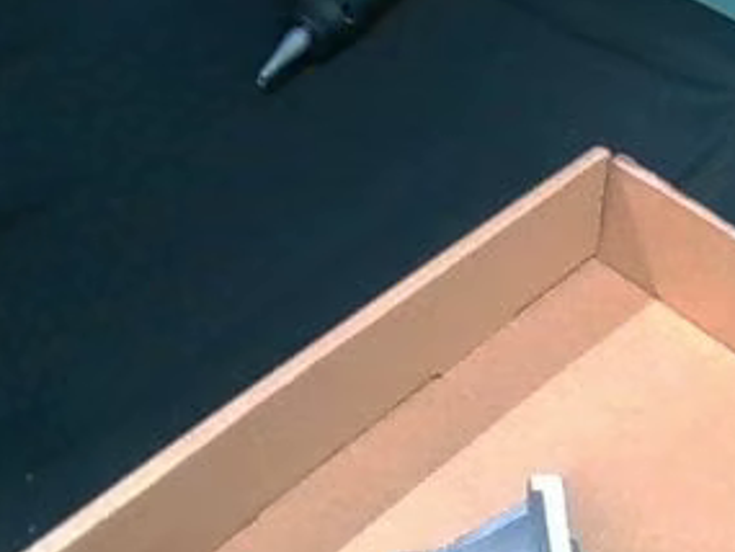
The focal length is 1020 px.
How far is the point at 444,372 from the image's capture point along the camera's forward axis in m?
0.280

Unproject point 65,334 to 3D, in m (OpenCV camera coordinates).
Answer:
(-0.089, 0.017, 0.302)

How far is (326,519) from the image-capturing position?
25.2 cm

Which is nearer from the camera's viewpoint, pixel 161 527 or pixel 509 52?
pixel 161 527

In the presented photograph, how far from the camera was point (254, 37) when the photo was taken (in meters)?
0.393

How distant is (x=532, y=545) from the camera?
22.5 centimetres

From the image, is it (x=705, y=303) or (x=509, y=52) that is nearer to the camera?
(x=705, y=303)

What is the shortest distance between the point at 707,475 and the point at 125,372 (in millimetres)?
162

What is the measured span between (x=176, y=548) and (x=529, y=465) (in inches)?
3.58

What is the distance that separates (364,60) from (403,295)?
152 mm

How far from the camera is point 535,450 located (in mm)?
263

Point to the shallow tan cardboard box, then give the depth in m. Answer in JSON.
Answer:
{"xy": [321, 388], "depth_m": 0.248}

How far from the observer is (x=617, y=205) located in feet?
0.941

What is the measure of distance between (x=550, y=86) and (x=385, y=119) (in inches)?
2.37

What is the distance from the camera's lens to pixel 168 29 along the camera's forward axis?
0.399 meters

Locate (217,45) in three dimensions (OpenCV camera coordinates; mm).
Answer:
(-56, -87, 391)

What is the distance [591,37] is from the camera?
0.379 metres

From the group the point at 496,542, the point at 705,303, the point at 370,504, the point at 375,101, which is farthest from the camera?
the point at 375,101
